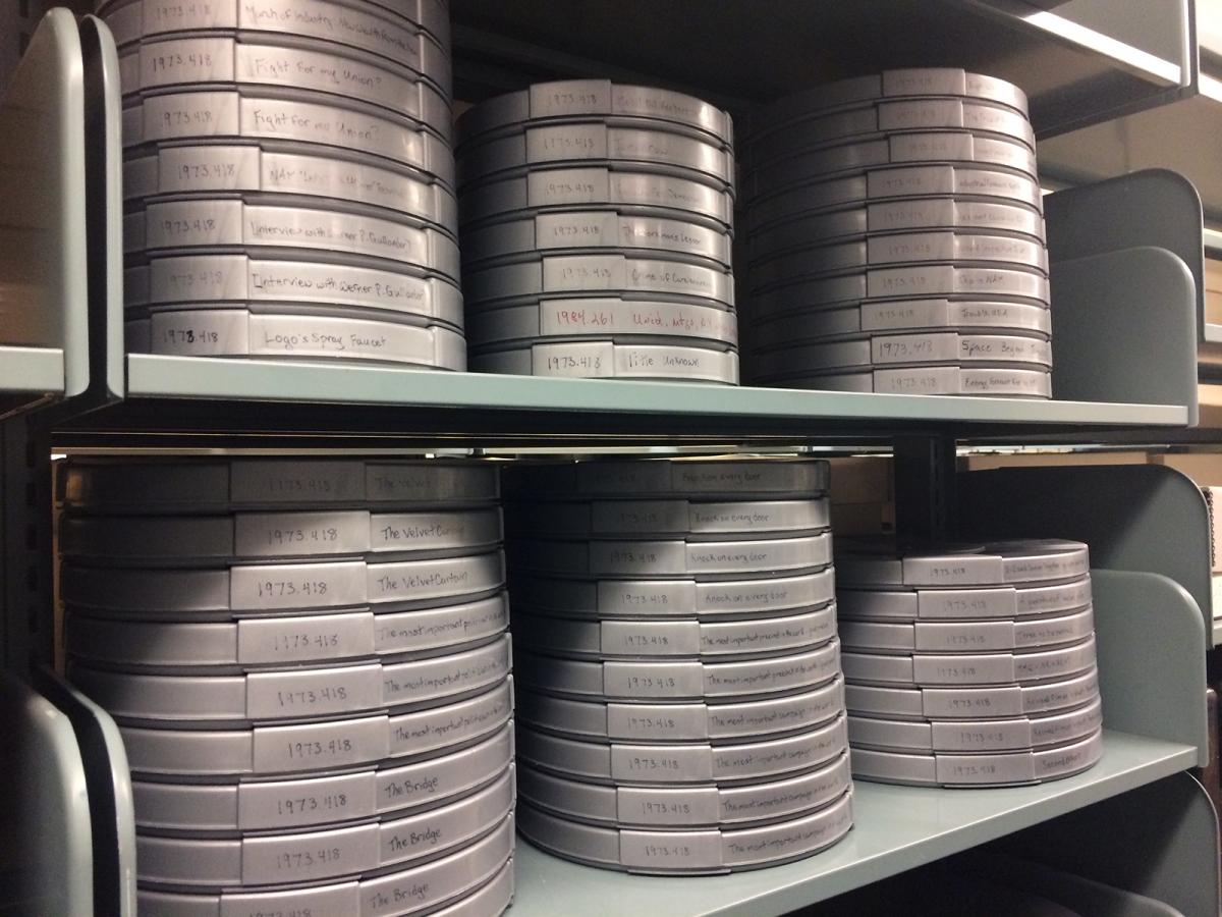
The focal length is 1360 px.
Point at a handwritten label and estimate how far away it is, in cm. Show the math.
Location: (313, 691)
Edges: (245, 697), (380, 686)
Apparent size = √((380 − 245)² + (697 − 686)²) = 135 px
True size ≈ 8.1 cm
Depth = focal length × true size ÷ apparent size = 1360 × 8.1 ÷ 135 = 81.6 cm
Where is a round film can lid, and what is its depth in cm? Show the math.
Location: (285, 636)
Edges: (68, 647), (508, 622)
Apparent size = √((508 − 68)² + (647 − 622)²) = 441 px
True size ≈ 26.6 cm
Depth = focal length × true size ÷ apparent size = 1360 × 26.6 ÷ 441 = 82.0 cm
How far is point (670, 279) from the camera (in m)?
0.96
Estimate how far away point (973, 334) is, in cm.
114.4
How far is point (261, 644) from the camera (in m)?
0.81
